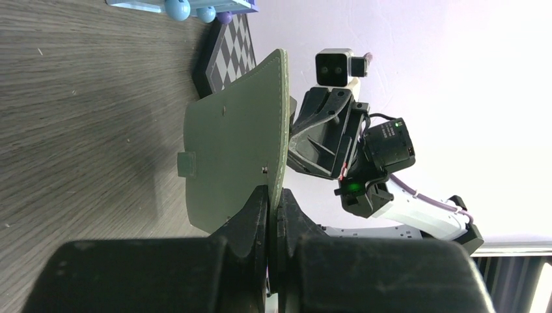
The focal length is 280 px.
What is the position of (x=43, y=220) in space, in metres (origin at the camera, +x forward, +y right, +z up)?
(0.137, -0.115, -0.031)

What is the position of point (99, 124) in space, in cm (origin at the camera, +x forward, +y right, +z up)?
(17.8, -11.3, 2.1)

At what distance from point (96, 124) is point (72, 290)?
177mm

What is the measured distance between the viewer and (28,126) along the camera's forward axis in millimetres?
133

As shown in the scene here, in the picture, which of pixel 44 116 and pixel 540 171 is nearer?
pixel 44 116

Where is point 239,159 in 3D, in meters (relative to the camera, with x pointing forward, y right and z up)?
(0.157, -0.020, -0.001)

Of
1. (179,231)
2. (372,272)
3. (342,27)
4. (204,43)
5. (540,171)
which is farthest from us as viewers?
(540,171)

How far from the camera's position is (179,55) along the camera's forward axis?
0.30 m

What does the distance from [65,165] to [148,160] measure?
0.08 metres

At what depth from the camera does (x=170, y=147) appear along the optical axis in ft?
0.89

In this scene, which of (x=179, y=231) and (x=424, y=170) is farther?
(x=424, y=170)

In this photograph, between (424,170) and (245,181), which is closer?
(245,181)

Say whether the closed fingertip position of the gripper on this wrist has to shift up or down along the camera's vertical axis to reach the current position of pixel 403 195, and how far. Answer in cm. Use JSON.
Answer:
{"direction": "down", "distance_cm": 4.3}

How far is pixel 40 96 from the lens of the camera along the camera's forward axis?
5.51 inches

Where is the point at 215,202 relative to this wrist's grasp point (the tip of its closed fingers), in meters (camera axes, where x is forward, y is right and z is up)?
(0.042, -0.038, -0.012)

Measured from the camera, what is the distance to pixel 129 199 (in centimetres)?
20.5

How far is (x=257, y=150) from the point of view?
137 millimetres

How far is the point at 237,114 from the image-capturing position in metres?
0.16

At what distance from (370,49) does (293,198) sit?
2.355 ft

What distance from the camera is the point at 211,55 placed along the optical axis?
0.34 m

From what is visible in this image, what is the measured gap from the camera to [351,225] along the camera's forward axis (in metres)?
0.93

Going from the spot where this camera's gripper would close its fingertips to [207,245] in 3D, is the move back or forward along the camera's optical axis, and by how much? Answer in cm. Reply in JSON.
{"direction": "back", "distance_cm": 11.6}

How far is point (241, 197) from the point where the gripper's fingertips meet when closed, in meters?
0.02

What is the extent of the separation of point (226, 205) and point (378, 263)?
152mm

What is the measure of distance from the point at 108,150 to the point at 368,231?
0.54 m

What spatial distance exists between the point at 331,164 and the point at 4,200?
0.25 m

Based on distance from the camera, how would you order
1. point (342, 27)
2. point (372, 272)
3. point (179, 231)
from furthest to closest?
point (342, 27)
point (179, 231)
point (372, 272)
